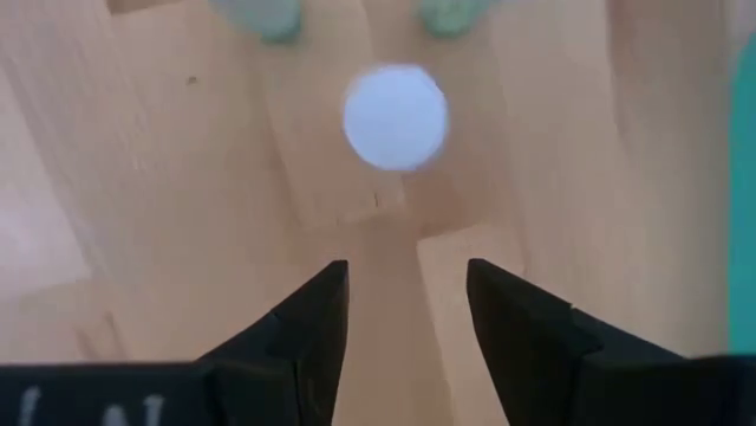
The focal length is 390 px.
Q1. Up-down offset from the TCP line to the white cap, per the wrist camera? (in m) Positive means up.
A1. 0.05

